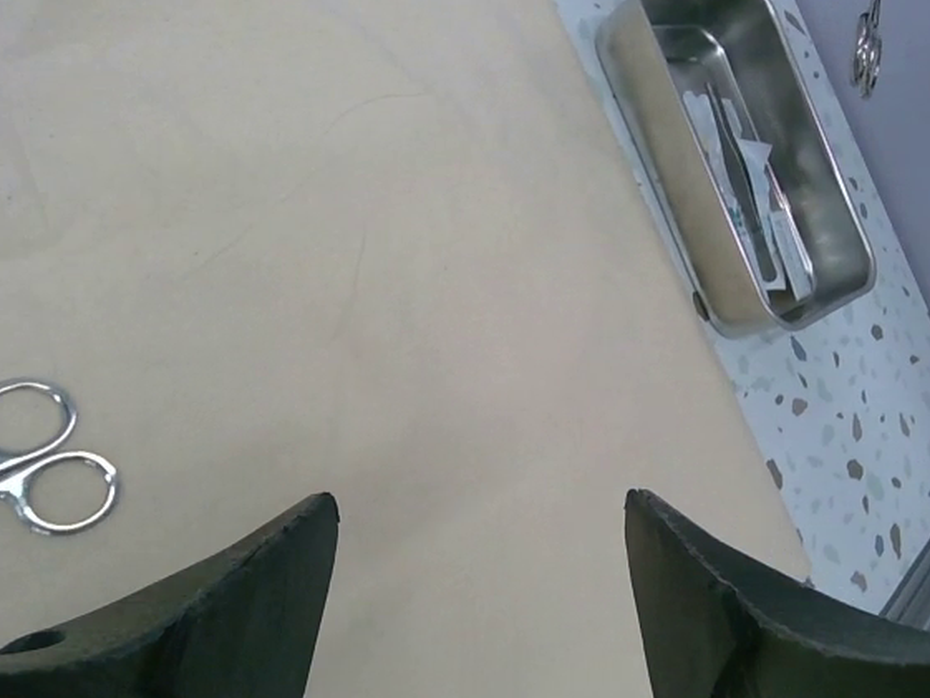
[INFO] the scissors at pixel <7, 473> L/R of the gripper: left
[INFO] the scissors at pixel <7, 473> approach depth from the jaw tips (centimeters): 3.4
